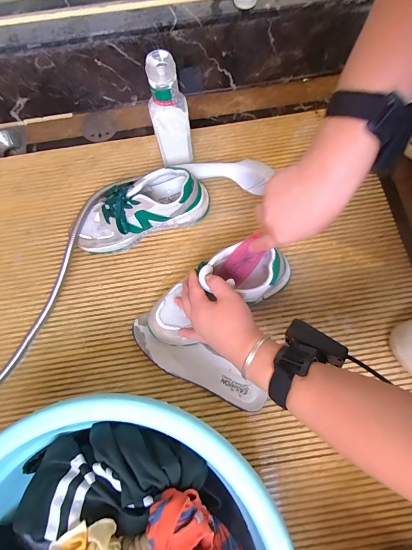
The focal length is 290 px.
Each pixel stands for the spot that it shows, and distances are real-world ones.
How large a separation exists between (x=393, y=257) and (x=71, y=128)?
0.689 meters

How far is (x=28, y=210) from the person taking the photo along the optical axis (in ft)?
1.815

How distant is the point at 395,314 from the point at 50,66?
0.741 meters

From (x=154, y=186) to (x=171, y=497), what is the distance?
1.439 ft

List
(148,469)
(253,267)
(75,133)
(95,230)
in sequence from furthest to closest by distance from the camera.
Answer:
(75,133)
(95,230)
(253,267)
(148,469)

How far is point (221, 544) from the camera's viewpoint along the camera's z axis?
285 millimetres

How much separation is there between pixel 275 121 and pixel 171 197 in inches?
11.14

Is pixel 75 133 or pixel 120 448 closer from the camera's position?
pixel 120 448

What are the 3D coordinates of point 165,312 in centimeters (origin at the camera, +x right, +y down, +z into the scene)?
(-6.3, 5.8, 45.3)

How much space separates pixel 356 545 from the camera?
15.73 inches

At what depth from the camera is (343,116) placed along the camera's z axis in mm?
272

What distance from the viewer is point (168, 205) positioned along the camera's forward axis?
1.527 ft

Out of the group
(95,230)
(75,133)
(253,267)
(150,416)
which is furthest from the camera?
(75,133)

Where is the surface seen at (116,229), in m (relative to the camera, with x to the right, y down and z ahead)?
(-0.147, -0.075, 0.478)

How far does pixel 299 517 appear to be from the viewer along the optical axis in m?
0.411

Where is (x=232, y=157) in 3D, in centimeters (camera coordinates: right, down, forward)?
(5.3, -23.2, 58.0)

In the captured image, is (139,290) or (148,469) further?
(139,290)

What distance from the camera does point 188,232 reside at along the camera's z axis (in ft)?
1.757

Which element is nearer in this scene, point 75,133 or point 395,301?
point 395,301

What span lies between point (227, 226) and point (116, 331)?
0.880 ft

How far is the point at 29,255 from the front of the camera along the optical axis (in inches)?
20.81

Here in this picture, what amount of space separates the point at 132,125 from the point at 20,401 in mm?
562

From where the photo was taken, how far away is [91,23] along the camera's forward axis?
1.616 ft
